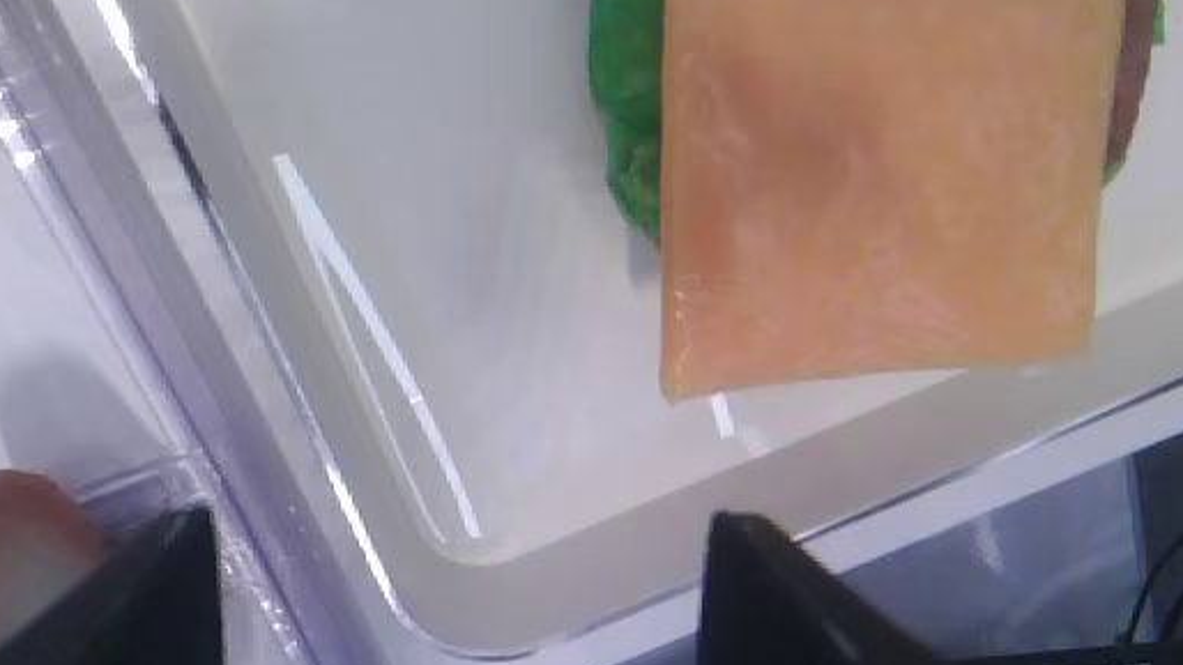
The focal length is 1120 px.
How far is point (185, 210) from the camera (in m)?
0.23
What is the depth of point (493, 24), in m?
0.23
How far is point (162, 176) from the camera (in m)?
0.23
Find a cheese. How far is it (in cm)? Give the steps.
Position in the image: (891, 60)
Opposite edges: (663, 138), (1105, 138)
Span in pixels = 1105 - 663 = 442 px
Real span ~ 7.9 cm
Depth = focal length * real span / span in pixels = 1120 * 7.9 / 442 = 20.0 cm
